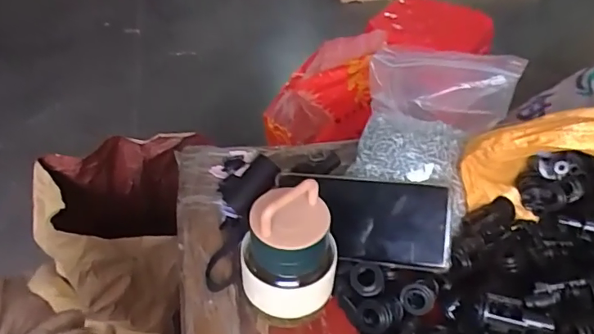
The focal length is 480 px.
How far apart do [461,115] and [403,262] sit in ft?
0.574

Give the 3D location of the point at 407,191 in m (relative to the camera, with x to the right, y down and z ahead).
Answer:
(0.100, 0.022, 0.428)

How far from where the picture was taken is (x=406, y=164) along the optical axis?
43.5 cm

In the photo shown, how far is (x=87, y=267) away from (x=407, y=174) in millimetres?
495

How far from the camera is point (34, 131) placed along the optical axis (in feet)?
5.905

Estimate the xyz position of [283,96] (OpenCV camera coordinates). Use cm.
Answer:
(-2.1, -11.1, 74.8)

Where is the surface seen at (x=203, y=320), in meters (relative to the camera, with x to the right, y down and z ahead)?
(-0.078, 0.127, 0.394)

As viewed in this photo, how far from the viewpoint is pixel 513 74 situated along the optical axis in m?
0.480

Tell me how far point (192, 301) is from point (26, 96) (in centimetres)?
183.7

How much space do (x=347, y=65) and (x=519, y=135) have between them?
0.488 metres

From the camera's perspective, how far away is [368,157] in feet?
1.504

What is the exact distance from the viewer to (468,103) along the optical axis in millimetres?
489

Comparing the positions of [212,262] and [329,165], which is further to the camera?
[329,165]

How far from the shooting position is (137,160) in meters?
0.873

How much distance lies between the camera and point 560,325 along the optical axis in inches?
13.60

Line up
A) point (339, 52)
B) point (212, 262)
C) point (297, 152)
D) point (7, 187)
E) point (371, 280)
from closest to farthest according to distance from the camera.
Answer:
1. point (371, 280)
2. point (212, 262)
3. point (297, 152)
4. point (339, 52)
5. point (7, 187)

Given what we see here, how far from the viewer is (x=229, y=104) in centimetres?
215.9

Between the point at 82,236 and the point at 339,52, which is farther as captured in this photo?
the point at 339,52

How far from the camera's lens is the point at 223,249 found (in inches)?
17.78

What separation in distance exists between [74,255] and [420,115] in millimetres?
510

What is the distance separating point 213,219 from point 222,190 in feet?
0.119

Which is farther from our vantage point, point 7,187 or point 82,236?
point 7,187

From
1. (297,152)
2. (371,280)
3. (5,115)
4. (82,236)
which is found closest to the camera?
(371,280)
